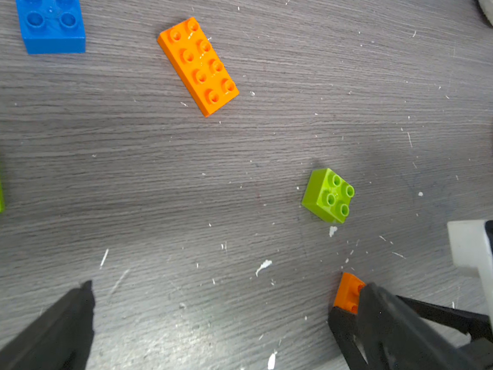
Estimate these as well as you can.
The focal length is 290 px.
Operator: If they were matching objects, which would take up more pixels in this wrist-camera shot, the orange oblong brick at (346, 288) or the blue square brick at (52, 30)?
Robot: the blue square brick
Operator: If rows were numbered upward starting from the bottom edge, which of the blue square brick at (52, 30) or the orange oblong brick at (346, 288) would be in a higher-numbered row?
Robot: the blue square brick
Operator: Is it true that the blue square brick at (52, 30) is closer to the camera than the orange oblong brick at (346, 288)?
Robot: yes
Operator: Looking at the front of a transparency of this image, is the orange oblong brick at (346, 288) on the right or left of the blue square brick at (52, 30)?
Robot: right
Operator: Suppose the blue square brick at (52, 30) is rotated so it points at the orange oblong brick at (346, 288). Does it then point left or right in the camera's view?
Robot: right
